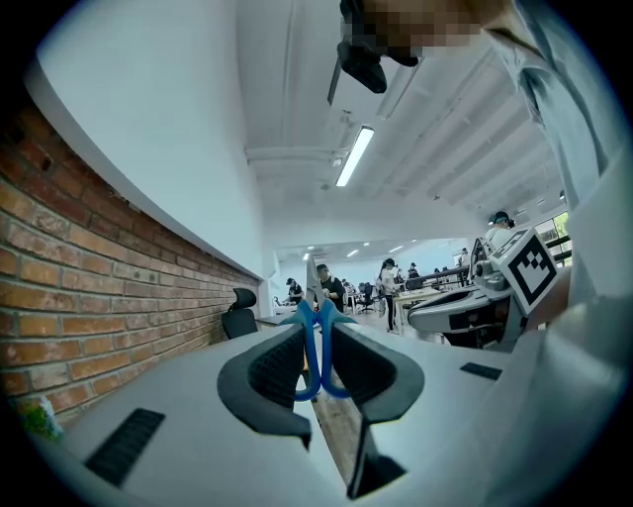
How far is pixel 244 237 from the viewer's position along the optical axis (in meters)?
1.639

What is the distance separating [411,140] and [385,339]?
3.549 meters

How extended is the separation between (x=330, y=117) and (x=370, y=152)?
3.963ft

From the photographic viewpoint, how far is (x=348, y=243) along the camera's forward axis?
3711mm

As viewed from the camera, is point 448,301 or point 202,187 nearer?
point 448,301

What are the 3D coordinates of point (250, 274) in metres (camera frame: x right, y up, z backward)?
(-0.997, -0.312, -2.084)

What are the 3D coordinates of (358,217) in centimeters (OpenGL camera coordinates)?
(106.0, 96.1, -383.1)

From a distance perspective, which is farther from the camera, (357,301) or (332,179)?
(357,301)

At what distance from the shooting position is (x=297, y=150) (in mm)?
1722

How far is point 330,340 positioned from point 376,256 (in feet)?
18.684

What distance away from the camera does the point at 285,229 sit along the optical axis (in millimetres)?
3381

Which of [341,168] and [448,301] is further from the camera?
[341,168]

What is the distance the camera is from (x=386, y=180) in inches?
134.45

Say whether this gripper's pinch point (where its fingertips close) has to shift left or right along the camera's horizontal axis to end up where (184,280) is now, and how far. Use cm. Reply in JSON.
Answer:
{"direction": "left", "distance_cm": 77.4}

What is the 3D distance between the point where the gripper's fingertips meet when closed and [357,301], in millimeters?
5415

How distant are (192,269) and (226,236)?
1.268 ft

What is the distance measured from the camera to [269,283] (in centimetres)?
310.3

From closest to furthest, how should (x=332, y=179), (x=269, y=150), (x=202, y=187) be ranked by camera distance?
1. (x=202, y=187)
2. (x=269, y=150)
3. (x=332, y=179)

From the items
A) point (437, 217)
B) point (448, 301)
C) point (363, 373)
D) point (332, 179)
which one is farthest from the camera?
point (437, 217)

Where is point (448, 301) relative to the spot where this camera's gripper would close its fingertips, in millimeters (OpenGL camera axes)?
(188, -19, -69)

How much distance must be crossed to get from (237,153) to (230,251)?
1091mm

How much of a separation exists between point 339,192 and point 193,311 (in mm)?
3644

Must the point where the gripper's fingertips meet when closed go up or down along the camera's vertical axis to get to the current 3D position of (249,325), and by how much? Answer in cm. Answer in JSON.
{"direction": "down", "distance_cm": 60.9}

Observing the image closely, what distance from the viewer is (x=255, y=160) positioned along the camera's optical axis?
1.804 m

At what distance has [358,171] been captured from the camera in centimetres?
308.0

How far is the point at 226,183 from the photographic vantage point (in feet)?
3.594

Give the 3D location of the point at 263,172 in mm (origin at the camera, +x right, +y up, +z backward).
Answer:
(-1000, 1476, -2452)
